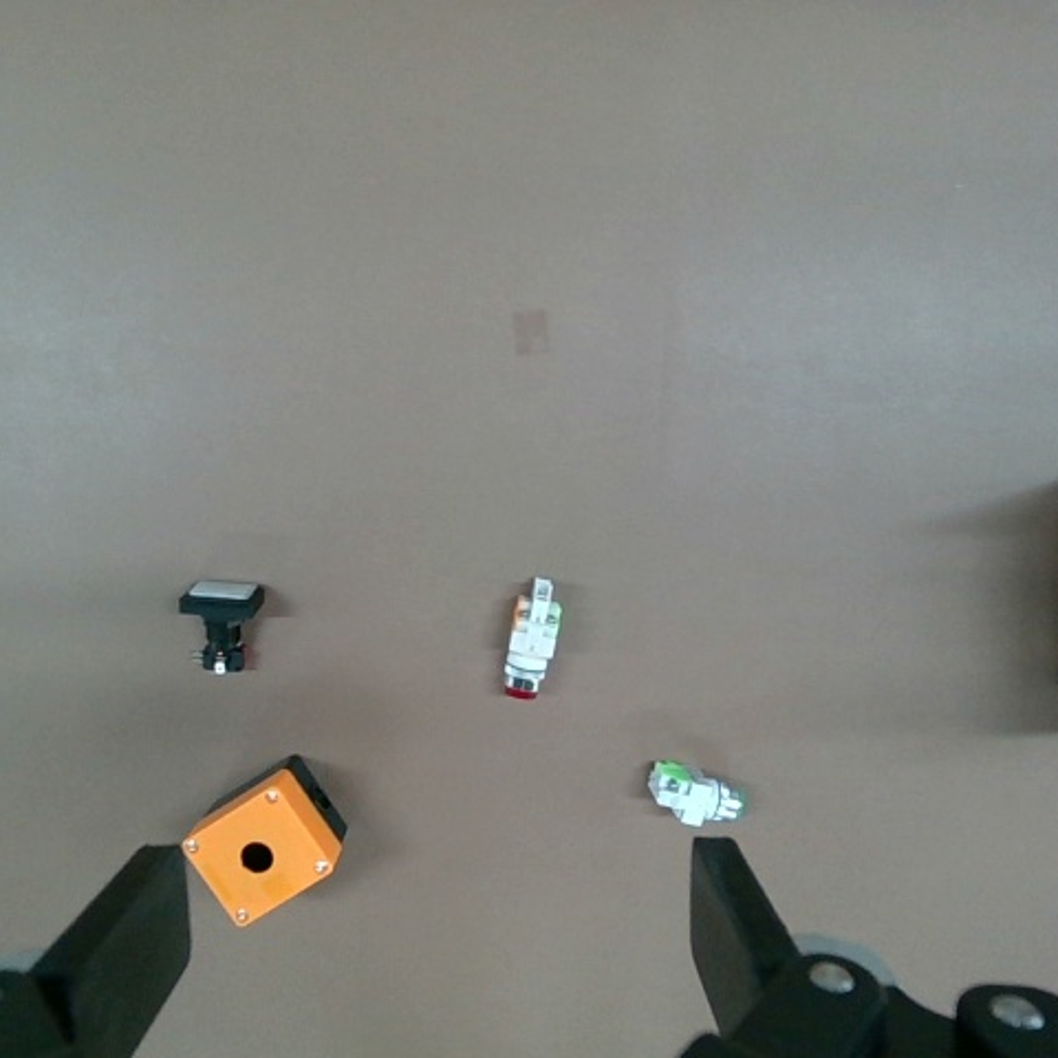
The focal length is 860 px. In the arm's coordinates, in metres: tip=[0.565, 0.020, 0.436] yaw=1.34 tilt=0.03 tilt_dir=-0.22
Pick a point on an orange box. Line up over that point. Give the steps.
Orange box: pixel (267, 843)
Where the gripper would land: (484, 552)
Offset right in the picture ≈ -0.144 m
Offset up in the picture ≈ -0.182 m
Picture right, in the arm's axes = (cos(yaw), sin(yaw)) = (cos(1.34), sin(1.34)) = (0.229, 0.973)
Picture up, in the arm's axes = (-sin(yaw), cos(yaw)) = (-0.973, 0.229)
Move = offset right * picture right + offset up * picture up = -0.144 * (0.229, 0.973) + (-0.182) * (-0.973, 0.229) = (0.144, -0.182) m
New position = tip + move = (0.565, 0.020) + (0.144, -0.182) = (0.709, -0.162) m
Distance to move = sqrt(0.144^2 + (-0.182)^2) = 0.232 m
Lined up already (within 0.02 m)? 0.232 >= 0.02, so no
